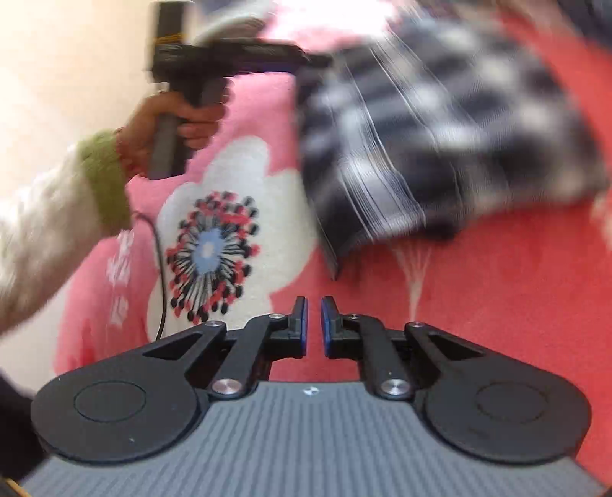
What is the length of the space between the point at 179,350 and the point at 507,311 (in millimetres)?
175

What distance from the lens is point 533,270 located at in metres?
0.14

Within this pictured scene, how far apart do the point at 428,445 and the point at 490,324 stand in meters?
0.14

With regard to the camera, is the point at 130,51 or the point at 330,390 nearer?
the point at 330,390

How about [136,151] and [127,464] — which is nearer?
[127,464]

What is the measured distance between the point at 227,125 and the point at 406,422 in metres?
0.40

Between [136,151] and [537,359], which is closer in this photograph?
[537,359]

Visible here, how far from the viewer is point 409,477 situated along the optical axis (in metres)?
0.04

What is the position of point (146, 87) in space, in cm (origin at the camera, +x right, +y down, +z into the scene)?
(-92.8, -95.2, 117.5)

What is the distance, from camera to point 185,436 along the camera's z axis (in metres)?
0.04

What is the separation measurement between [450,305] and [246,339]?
13.2 centimetres

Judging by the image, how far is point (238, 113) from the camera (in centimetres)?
36.1

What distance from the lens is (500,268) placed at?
6.09 inches

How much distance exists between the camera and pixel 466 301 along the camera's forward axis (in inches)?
6.23

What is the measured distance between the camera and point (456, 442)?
0.135 ft

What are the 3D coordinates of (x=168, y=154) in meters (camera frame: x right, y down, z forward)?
(-0.141, -0.101, 0.241)

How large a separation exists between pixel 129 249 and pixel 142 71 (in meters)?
1.46

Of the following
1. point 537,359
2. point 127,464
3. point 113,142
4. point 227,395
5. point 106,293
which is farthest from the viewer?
point 106,293

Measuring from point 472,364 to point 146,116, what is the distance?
30.4cm

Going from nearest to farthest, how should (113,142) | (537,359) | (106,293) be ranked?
(537,359) < (113,142) < (106,293)

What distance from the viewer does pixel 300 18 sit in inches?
18.72

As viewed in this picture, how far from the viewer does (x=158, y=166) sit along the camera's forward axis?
0.795ft

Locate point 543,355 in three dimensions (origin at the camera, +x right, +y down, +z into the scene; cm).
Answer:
(14.3, 6.0, 12.5)
